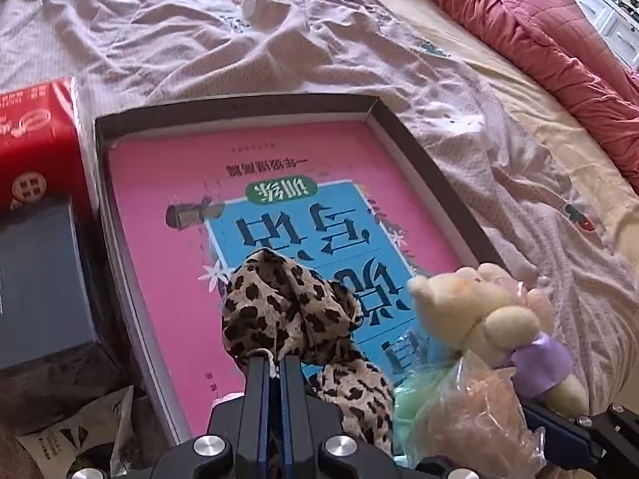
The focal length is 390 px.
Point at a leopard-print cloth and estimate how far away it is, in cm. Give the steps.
Location: (281, 306)
Opposite edges: (224, 290), (390, 384)
Span in the image = √((390 − 224)² + (384 − 290)²) = 191 px
Physical span ≈ 6.7 cm
Distance from the camera = focal length × physical span ÷ span in the image = 390 × 6.7 ÷ 191 = 13.7 cm
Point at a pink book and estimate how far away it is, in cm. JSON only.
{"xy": [166, 217], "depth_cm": 21.9}
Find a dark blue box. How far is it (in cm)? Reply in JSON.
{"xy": [19, 293], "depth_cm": 12.6}
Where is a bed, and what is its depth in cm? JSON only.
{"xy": [153, 12], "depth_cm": 35.6}
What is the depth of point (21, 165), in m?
0.138
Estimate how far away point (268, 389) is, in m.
0.102
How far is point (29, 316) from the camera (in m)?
0.122
